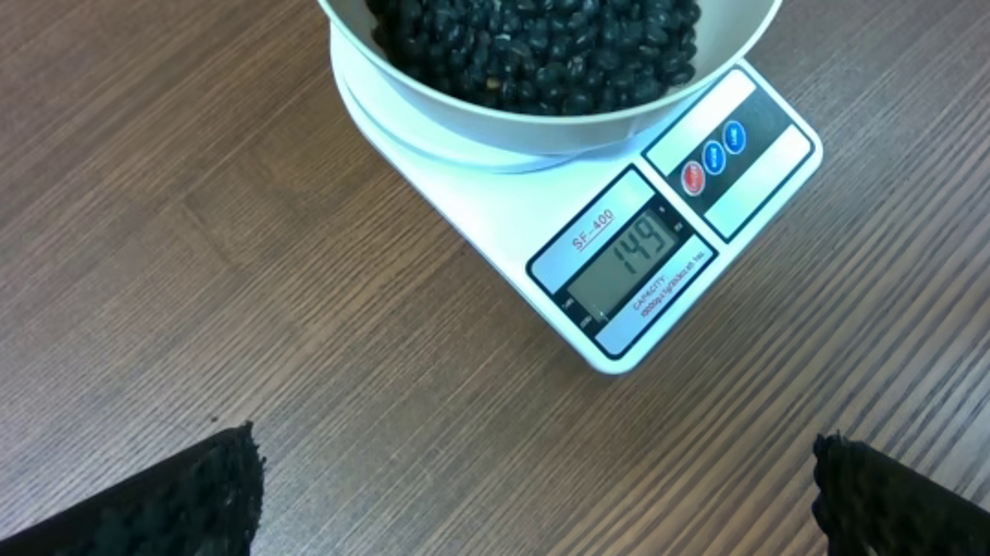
Q: How big is the display at (643, 246) along its longest side, in m? No need to be exact.
A: Roughly 0.05 m.
Q: Measure the width of the display at (643, 246) from the image. (in m) No need to be exact.
A: I'd put it at 0.02 m.
Q: So how far away from us is the scale at (614, 226) in this picture, in m? No need to be exact.
A: 0.26 m or so.
